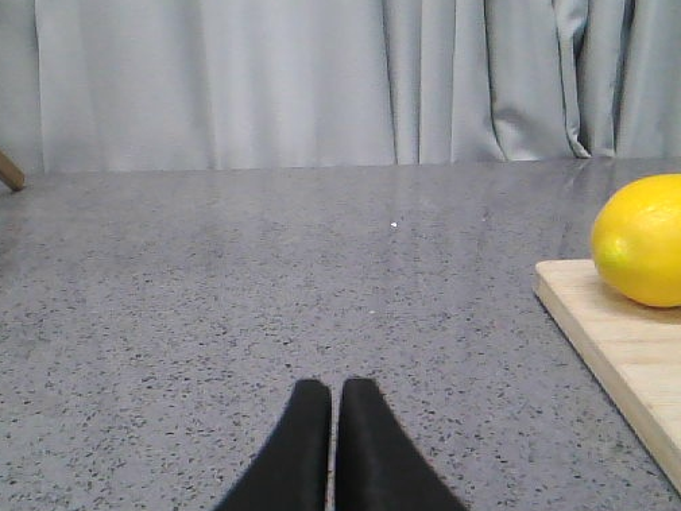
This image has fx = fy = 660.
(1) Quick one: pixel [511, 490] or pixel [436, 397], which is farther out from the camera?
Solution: pixel [436, 397]
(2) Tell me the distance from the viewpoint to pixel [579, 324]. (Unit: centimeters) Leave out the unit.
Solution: 32.3
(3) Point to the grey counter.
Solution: [201, 290]
